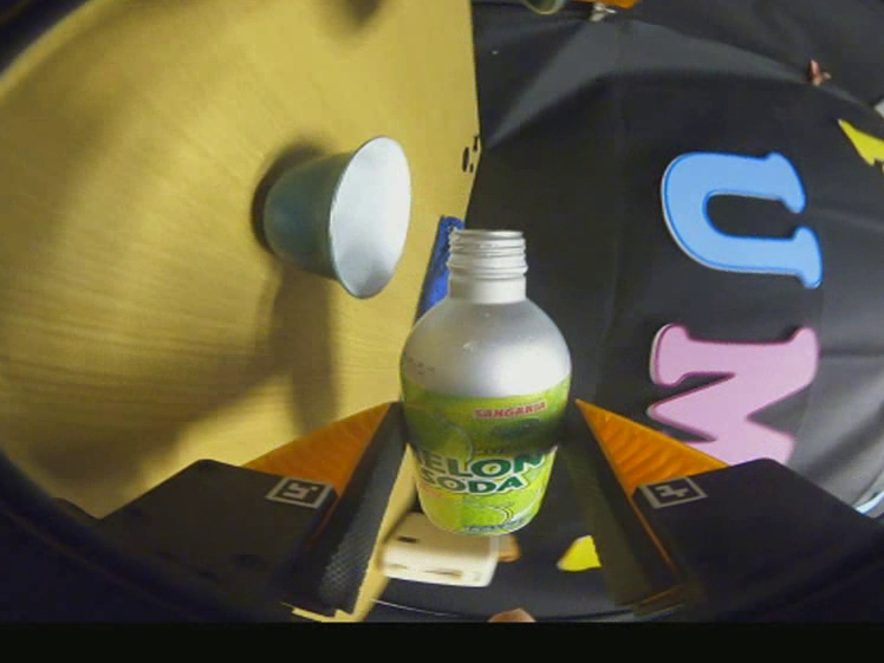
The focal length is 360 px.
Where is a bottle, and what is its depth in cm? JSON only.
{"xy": [485, 369], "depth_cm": 11.0}
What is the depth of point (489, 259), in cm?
11.9
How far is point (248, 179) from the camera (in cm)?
12.7
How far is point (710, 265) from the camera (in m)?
0.529
